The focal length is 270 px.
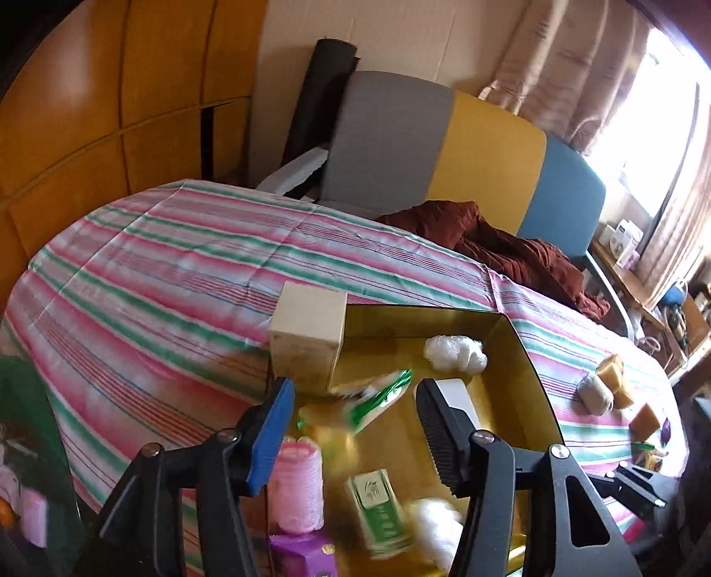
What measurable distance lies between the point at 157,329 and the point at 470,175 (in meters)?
0.969

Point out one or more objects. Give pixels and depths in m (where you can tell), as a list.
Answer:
- chair (445,151): 0.780 m
- blurred green-edged packet (378,397)
- dark red garment (511,249): 0.564 m

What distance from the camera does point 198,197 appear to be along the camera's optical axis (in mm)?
469

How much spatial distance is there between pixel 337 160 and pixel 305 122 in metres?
0.219

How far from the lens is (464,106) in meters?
0.684

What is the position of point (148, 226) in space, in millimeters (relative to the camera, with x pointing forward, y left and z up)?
(384, 382, 157)

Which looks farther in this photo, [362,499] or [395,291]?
[395,291]

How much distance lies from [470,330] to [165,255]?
1.483ft

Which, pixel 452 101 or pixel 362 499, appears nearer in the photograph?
pixel 362 499

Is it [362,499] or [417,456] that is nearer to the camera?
[362,499]

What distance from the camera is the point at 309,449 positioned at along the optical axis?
6.45 inches

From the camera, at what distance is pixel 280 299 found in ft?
0.653

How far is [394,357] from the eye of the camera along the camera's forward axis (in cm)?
30.1

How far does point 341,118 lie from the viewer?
0.786m

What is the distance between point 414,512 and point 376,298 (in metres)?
0.262

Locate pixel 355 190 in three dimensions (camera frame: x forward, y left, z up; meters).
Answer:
(0.922, -0.004, 0.435)

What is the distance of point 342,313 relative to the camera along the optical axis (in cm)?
20.1

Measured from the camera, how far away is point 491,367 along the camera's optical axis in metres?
0.313
